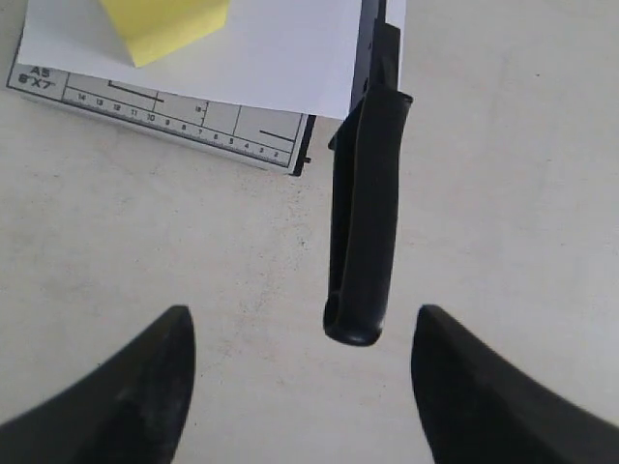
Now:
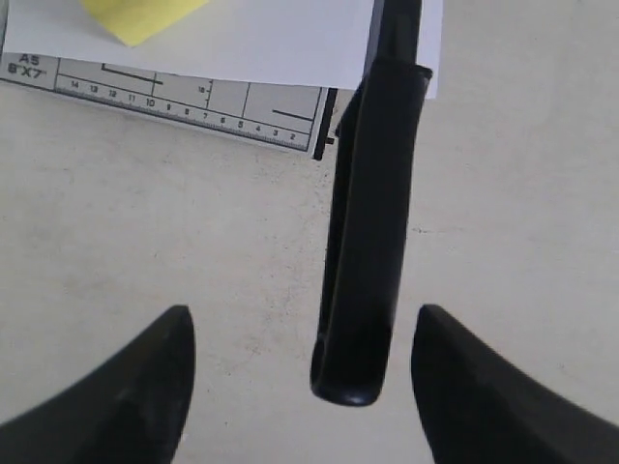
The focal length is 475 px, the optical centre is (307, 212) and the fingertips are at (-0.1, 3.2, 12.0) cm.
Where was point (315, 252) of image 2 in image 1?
[286, 261]
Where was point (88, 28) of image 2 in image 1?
[104, 48]
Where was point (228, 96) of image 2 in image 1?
[222, 116]
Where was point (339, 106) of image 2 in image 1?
[318, 130]
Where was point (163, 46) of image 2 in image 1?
[166, 69]
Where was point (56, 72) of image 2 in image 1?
[65, 84]
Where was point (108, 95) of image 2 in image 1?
[113, 108]
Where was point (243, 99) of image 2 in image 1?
[234, 119]
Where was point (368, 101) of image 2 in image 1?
[366, 118]
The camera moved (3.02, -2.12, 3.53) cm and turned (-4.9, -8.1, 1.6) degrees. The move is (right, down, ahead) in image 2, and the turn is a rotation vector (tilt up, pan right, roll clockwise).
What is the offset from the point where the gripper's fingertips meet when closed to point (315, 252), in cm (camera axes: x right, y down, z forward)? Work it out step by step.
Same point in image 1: (286, 261)
Lens distortion: small
With the camera's turn undone = (286, 261) rotated by (4.9, 8.1, -1.6) degrees = (354, 220)
Shift in x = 354 - 315 = 39 px
Pixels from centre = 354 - 307 = 47 px
Depth = (focal length * move right - pixels from centre * move ahead) / shift = (475 * 3.02 - 47 * 3.53) / 39 = (1434.5 - 165.91) / 39 = 1268.59 / 39 = 32.5 cm
Right of the camera = (x - centre x) * depth / focal length = (315 - 307) * 32.5 / 475 = 0.5 cm
Down from the camera = (y - centre y) * depth / focal length = (252 - 212) * 32.5 / 475 = 2.7 cm
Offset = (right, down, depth) - fingertips = (0.5, 2.7, 32.5) - (-0.1, 3.2, 12.0) = (0.6, -0.5, 20.5) cm
Would closing now pinch that exact spot? no
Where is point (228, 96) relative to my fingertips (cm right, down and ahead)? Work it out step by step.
Same point in image 1: (222, 116)
Lens distortion: small
With the camera's turn undone = (222, 116) rotated by (4.9, 8.1, -1.6) degrees = (286, 76)
Shift in x = 286 - 228 = 58 px
Pixels from centre = 286 - 307 = -21 px
Depth = (focal length * move right - pixels from centre * move ahead) / shift = (475 * 3.02 - (-21) * 3.53) / 58 = (1434.5 - (-74.13)) / 58 = 1508.63 / 58 = 26.0 cm
Right of the camera = (x - centre x) * depth / focal length = (228 - 307) * 26.0 / 475 = -4.3 cm
Down from the camera = (y - centre y) * depth / focal length = (96 - 212) * 26.0 / 475 = -6.3 cm
Offset = (right, down, depth) - fingertips = (-4.3, -6.3, 26.0) - (-0.1, 3.2, 12.0) = (-4.2, -9.5, 14.0) cm
Would closing now pinch that exact spot? no
